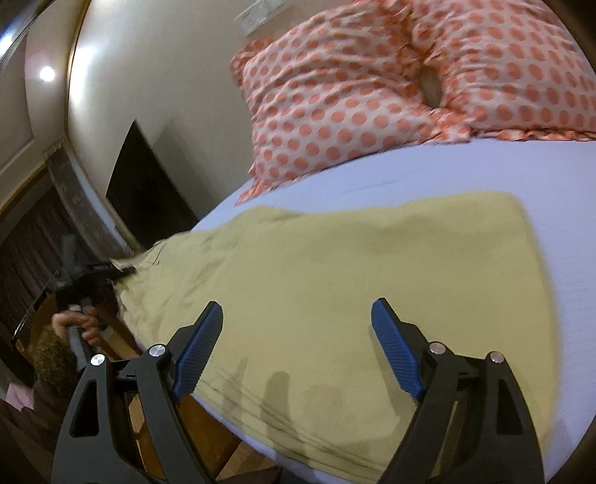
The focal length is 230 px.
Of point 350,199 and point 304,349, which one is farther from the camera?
point 350,199

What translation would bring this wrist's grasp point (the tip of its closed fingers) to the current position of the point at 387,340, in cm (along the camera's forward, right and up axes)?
(-3.6, 4.1, -0.9)

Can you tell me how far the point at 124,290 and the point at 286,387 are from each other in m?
0.40

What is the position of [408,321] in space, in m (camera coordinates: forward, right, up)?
(0.123, 0.068, -0.048)

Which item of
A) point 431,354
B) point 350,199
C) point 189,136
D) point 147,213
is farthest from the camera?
point 147,213

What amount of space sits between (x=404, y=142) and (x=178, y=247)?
465 millimetres

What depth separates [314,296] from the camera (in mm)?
178

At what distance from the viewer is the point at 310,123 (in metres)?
0.42

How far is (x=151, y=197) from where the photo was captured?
0.97 metres

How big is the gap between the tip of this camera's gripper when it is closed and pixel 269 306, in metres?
0.07

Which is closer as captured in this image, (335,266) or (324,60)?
(335,266)

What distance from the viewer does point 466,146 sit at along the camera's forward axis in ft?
0.84

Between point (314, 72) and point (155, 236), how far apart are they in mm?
1319

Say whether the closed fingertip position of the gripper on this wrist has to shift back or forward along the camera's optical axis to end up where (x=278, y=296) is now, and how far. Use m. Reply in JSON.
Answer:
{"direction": "forward", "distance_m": 0.068}

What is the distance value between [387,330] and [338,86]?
0.46 m

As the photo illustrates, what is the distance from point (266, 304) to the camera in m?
0.20

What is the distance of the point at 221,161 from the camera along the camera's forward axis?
86.1 cm

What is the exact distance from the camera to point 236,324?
7.54 inches

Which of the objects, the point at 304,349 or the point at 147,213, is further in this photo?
the point at 147,213

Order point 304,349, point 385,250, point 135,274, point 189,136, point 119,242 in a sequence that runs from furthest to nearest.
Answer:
1. point 119,242
2. point 189,136
3. point 135,274
4. point 385,250
5. point 304,349

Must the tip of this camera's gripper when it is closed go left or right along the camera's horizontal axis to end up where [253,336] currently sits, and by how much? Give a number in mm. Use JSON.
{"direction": "left", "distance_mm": 36}

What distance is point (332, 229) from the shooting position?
0.22 metres

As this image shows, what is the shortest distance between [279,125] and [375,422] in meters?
0.52

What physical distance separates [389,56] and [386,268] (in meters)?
0.45

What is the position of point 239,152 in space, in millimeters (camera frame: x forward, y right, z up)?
(791, -215, 335)

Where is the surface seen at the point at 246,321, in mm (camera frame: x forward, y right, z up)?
(190, -45, -69)

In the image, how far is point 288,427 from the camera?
0.10 m
